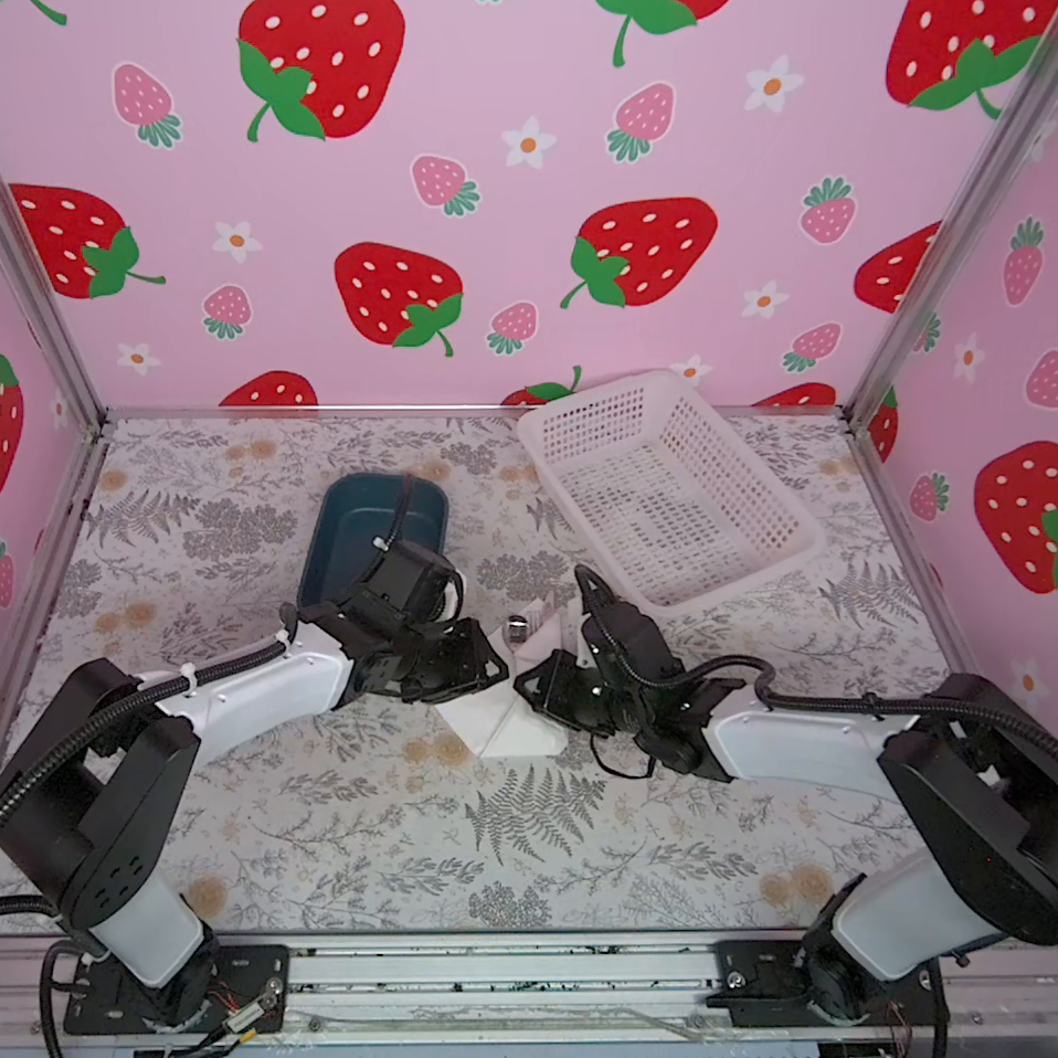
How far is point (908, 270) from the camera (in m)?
1.098
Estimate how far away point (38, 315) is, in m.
1.096
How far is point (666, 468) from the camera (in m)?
1.172
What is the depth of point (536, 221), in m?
1.038
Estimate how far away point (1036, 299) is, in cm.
92.7
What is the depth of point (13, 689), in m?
0.983
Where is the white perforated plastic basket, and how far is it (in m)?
(673, 509), 1.123 m
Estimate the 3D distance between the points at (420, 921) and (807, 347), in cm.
94.4
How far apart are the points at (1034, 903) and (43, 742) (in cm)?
56.8
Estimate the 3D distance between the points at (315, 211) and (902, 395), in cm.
89.6
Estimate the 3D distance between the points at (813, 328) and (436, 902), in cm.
92.7
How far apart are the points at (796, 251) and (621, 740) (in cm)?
67.7
